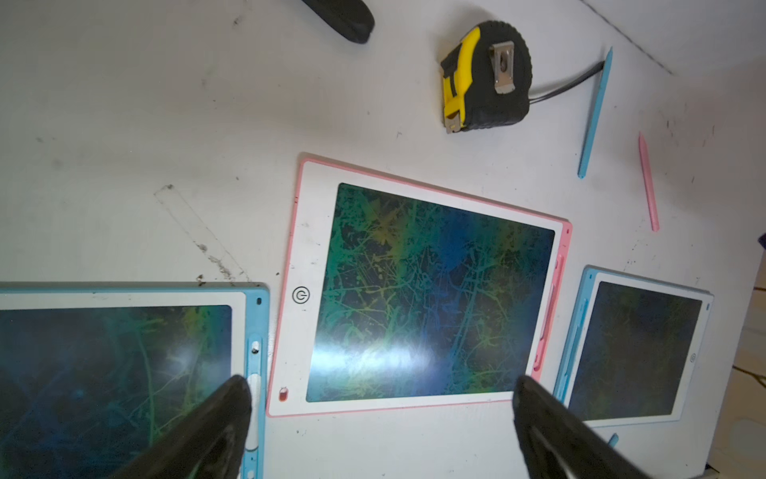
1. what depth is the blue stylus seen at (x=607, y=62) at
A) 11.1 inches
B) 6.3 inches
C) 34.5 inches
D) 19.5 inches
A
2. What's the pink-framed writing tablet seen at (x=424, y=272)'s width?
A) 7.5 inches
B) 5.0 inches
A
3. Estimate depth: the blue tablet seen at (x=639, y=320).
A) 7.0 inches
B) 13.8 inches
B
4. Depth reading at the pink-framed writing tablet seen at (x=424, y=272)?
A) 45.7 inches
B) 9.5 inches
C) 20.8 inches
B
